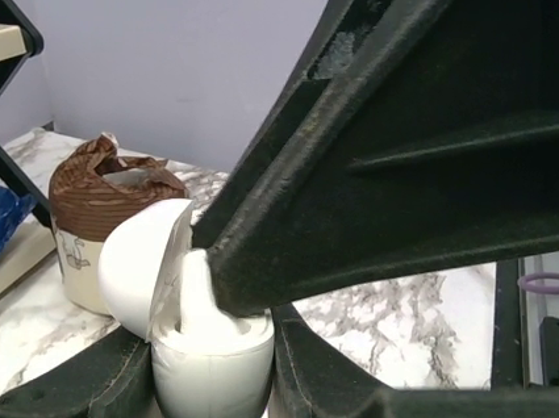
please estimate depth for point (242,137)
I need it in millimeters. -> 758 millimeters
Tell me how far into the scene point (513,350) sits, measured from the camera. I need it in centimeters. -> 47.3 centimeters
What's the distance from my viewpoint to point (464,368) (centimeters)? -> 44.4 centimeters
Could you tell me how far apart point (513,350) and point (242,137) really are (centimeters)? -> 45.3 centimeters
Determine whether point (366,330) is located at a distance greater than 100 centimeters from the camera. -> no
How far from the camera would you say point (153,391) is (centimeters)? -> 9.7 centimeters
